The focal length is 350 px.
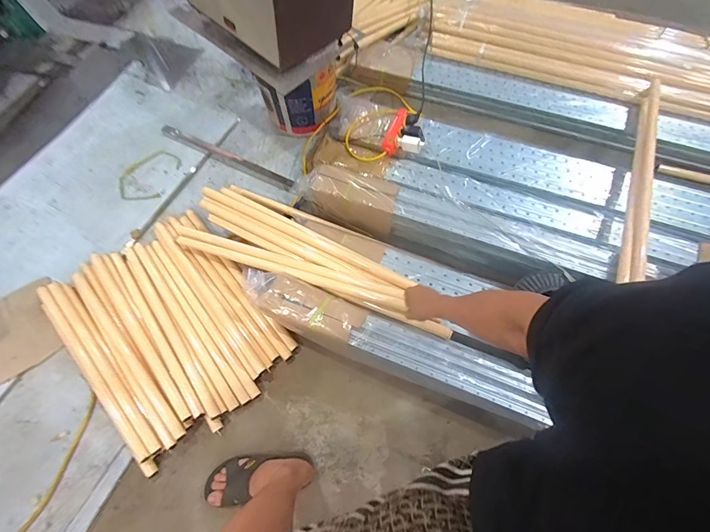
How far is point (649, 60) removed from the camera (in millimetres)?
1240

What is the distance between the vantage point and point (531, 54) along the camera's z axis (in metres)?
1.27

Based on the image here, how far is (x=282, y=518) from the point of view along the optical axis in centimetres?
58.8

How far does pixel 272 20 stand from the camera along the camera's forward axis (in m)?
0.82

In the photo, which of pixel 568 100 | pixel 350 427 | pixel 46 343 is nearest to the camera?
pixel 350 427

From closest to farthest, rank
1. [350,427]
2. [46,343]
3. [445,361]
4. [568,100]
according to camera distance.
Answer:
1. [445,361]
2. [350,427]
3. [46,343]
4. [568,100]

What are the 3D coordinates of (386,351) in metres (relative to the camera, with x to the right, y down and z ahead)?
(0.073, 0.202, 0.823)

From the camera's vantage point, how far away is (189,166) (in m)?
1.23

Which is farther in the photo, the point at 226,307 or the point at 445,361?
the point at 226,307

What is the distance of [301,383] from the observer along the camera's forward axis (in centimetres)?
94.5

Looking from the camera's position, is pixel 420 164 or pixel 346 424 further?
pixel 420 164

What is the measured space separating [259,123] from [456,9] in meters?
0.85

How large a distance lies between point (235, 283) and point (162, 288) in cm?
21.1

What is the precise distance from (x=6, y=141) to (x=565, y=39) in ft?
7.11

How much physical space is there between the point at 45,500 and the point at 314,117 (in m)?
1.29

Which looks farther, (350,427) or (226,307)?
(226,307)

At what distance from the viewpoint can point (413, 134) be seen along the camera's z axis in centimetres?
109.5

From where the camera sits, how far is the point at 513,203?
42.29 inches

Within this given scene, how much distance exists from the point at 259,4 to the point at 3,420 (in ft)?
4.00

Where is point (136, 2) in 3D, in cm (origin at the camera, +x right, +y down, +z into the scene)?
(-99.6, -120.0, 160.3)

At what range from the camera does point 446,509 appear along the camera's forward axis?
1.302ft

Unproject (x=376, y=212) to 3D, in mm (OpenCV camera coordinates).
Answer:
(62, -152, 1007)

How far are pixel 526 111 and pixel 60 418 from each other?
1707 millimetres
